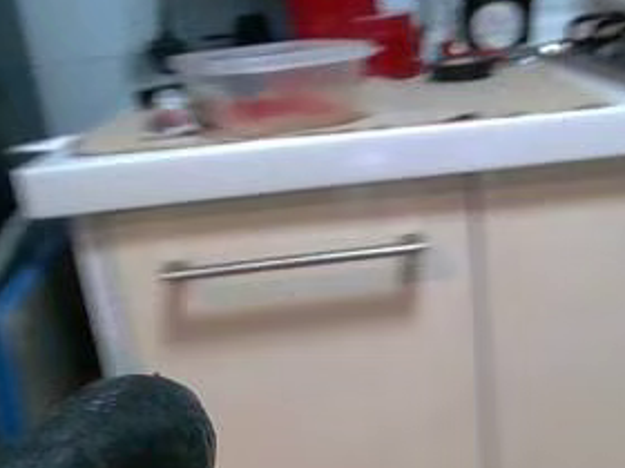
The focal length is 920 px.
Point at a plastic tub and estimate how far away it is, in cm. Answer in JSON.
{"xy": [291, 85], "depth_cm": 70.4}
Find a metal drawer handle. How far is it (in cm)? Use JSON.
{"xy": [409, 246], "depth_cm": 72.0}
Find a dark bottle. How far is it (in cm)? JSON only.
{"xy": [498, 5], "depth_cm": 107.2}
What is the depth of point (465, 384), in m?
0.79
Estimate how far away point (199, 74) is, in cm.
69.2
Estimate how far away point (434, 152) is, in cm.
69.9
